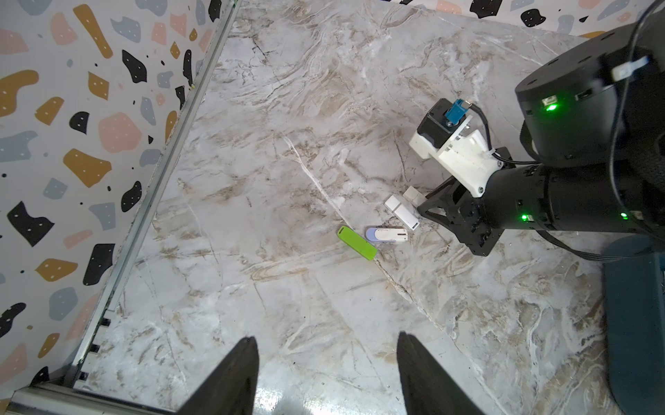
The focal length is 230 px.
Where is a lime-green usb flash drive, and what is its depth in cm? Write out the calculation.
Position in the image: (347, 235)
Endpoints: (339, 229), (374, 256)
Apparent size = √((374 - 339)² + (256 - 229)²) = 44 px
Physical size ≈ 5.8 cm
Distance from the camera = focal length · physical size / apparent size = 230 · 5.8 / 44 = 30.3 cm
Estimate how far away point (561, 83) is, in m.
0.14
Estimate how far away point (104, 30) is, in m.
0.29
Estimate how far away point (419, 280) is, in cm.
31.5
